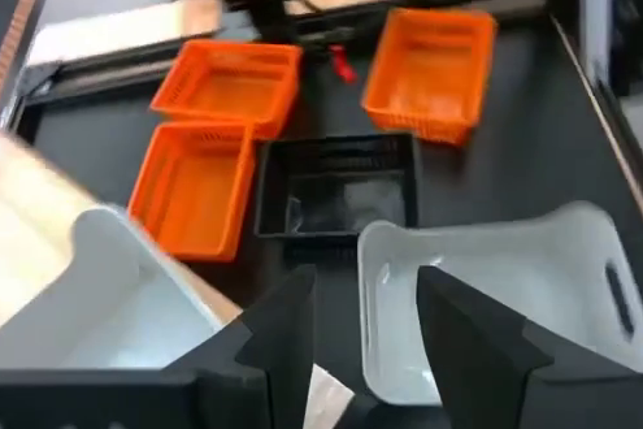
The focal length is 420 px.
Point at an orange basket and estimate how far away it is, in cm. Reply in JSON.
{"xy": [431, 66], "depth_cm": 50.0}
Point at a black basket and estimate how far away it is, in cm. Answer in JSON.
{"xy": [339, 181], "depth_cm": 45.6}
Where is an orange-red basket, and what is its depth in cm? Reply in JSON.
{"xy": [189, 200], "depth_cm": 46.4}
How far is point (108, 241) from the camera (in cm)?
23.5
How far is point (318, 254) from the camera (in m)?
0.423
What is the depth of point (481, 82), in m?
0.447
